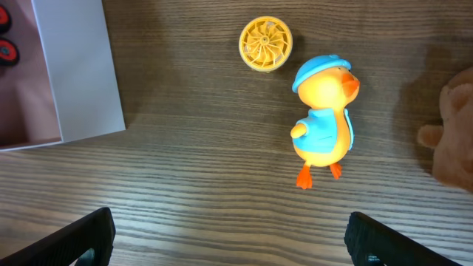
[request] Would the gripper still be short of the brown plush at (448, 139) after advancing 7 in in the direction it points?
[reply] no
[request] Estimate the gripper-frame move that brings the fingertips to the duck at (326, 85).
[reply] 78 mm right, 23 mm up, 132 mm forward
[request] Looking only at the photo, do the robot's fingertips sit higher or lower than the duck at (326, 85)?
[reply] lower
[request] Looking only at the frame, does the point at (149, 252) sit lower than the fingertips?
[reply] yes
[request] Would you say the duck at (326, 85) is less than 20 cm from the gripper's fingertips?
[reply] yes
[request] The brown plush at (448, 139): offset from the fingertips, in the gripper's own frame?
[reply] 189 mm right, 22 mm down, 118 mm forward
